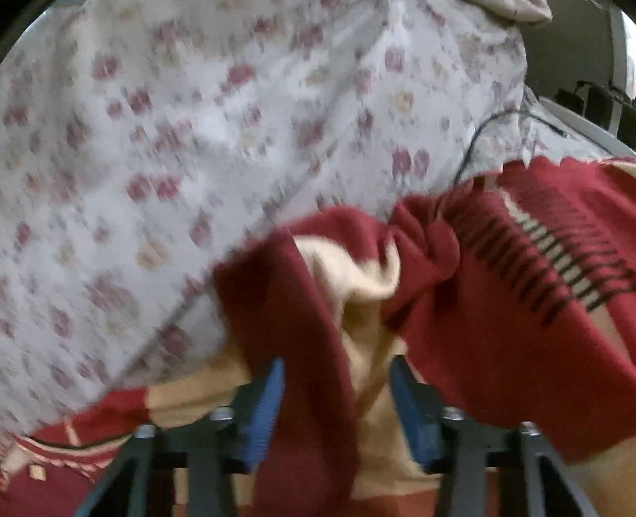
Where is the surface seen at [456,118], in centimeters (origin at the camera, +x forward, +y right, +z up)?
(22.1, 13.6, 14.8)

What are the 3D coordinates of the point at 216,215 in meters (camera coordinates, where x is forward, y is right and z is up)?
(0.184, -0.073, 0.032)

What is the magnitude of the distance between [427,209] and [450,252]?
0.143 ft

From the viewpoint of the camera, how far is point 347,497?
10.9cm

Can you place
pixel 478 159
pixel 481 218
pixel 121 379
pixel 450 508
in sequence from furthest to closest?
pixel 478 159 > pixel 121 379 > pixel 481 218 > pixel 450 508

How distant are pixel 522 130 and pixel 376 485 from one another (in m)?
0.397

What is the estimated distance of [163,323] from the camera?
7.04 inches

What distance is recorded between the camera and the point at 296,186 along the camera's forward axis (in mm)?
188

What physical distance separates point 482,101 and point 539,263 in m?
0.245

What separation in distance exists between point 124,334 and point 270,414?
0.168m

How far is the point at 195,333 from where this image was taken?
0.611ft

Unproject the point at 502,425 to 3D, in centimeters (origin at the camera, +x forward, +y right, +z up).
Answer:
(9.2, 9.3, -8.1)

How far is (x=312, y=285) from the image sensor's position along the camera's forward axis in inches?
5.07

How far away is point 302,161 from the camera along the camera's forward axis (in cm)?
18.8

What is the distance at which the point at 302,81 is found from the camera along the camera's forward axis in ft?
0.644

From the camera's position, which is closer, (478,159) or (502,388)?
(502,388)

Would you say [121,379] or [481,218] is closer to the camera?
[481,218]

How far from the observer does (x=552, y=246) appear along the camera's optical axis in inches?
4.08

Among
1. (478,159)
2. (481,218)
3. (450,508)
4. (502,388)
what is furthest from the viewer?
(478,159)

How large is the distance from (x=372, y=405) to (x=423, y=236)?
104 mm

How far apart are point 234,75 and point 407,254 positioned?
20.8cm

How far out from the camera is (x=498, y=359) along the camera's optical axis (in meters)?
0.104
